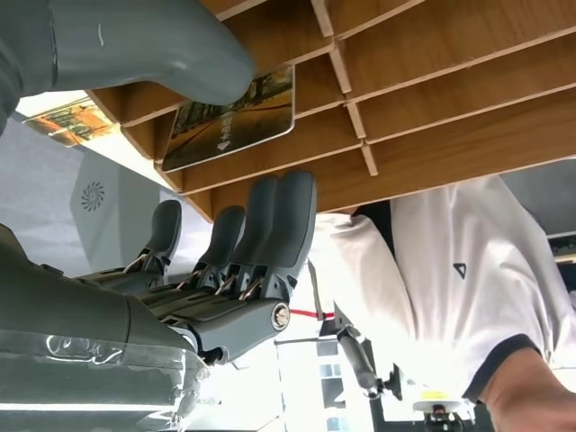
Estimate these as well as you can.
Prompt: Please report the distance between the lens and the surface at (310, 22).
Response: Approx. 136 mm.

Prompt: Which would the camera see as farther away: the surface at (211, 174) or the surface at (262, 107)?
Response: The surface at (211, 174).

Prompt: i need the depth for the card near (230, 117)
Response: Approx. 132 mm.

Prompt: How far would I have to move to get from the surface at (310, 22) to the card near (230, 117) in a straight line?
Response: Approx. 42 mm.

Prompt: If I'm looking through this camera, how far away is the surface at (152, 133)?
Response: Approx. 169 mm.

